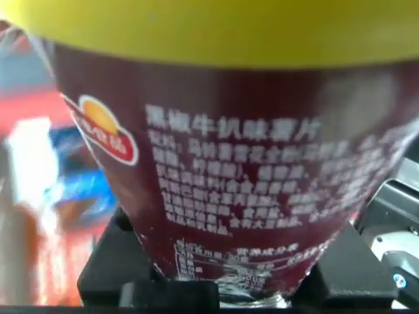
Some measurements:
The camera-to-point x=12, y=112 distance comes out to 31 centimetres.
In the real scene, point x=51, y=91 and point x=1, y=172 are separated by 14 centimetres, point to point.
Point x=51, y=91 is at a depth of 32 centimetres.
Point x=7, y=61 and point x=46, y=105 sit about 6 centimetres from each other.
